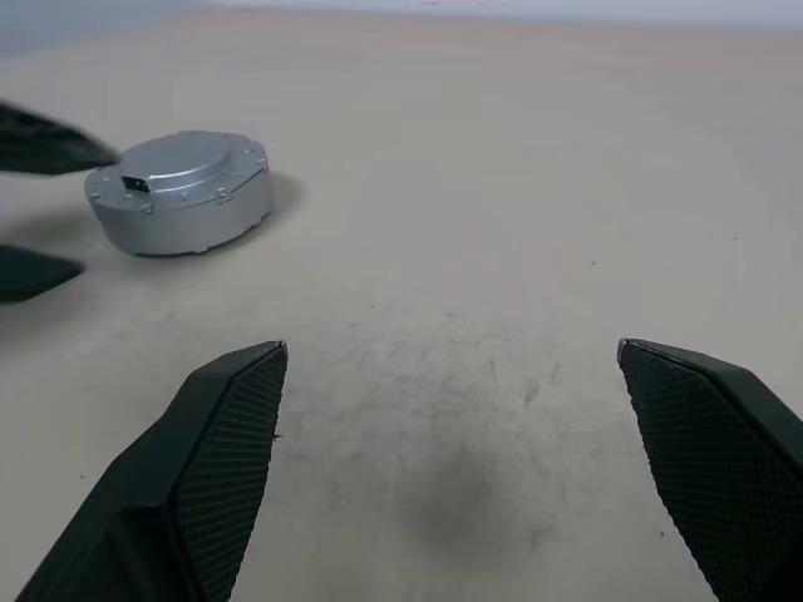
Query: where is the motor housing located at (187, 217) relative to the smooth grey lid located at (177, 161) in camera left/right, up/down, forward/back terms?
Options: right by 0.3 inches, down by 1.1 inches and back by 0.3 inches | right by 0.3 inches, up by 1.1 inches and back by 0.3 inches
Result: right by 0.3 inches, down by 1.1 inches and back by 0.3 inches
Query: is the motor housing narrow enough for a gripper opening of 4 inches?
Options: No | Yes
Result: Yes
